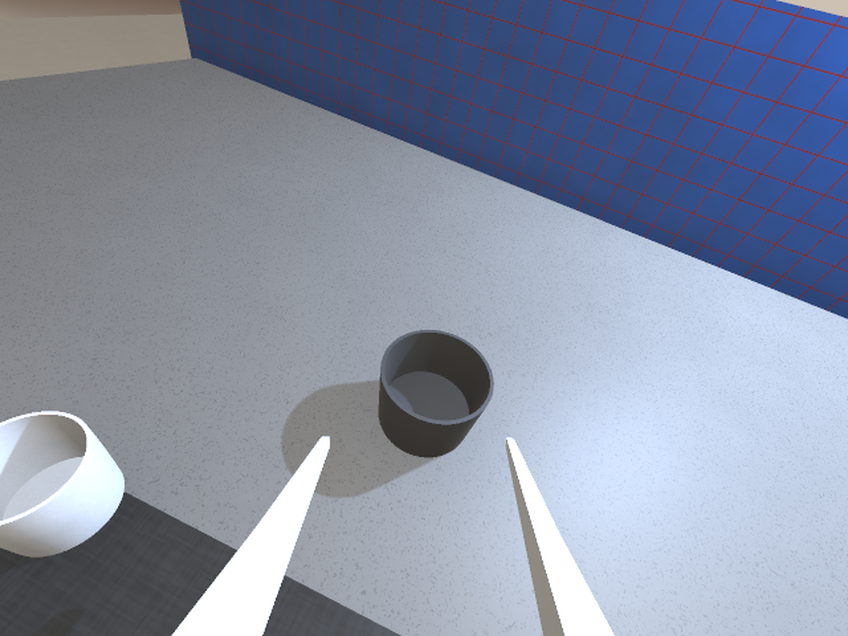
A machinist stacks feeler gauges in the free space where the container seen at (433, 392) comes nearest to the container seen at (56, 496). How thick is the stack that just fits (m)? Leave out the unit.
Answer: 0.124
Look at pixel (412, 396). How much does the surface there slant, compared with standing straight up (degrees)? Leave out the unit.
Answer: 90
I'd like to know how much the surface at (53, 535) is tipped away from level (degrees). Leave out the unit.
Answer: 88
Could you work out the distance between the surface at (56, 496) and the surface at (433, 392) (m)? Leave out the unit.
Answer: 0.178
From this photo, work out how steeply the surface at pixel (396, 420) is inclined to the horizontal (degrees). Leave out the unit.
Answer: 86
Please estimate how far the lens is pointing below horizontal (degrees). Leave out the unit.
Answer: 44
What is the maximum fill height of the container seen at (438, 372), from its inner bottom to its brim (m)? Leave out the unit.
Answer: 0.036
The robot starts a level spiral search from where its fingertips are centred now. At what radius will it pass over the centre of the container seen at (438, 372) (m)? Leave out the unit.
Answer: 0.063
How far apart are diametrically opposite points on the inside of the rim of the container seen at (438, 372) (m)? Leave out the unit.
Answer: 0.060
